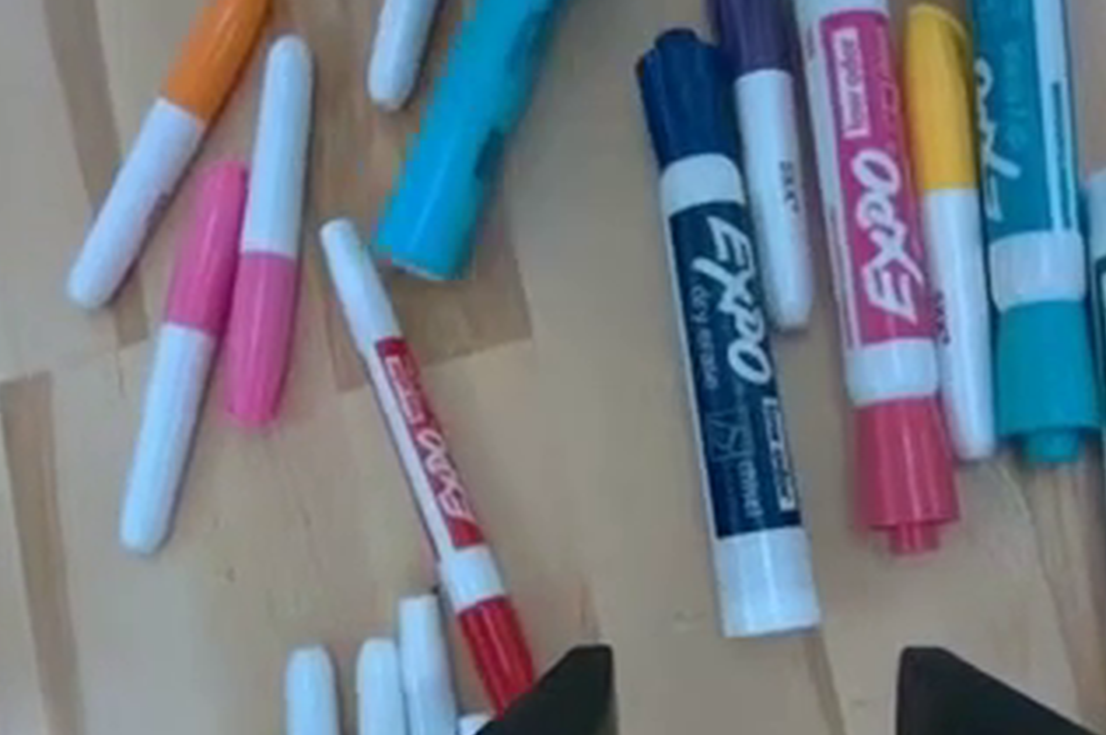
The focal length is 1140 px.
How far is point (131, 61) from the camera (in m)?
0.27
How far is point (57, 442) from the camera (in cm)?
26.5
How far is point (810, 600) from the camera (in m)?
0.21
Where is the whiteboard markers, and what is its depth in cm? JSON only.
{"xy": [904, 271], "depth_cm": 20.9}
